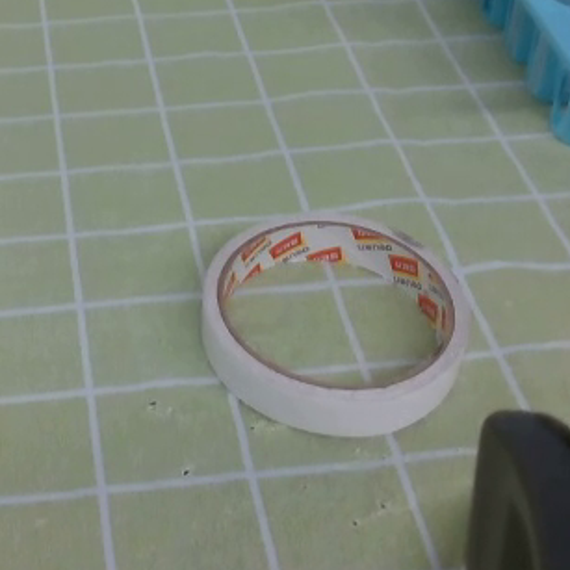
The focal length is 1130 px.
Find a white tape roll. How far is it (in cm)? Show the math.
Position in the image: (305, 403)
Opposite edges: (203, 301), (464, 349)
Size in the image = √((464 - 203)² + (349 - 301)²) = 265 px
Actual size ≈ 9.6 cm
Distance from the camera = focal length × actual size / size in the image = 1130 × 9.6 / 265 = 40.9 cm
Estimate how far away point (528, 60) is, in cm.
58.1
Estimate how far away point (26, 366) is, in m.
0.423
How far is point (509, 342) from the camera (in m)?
0.435
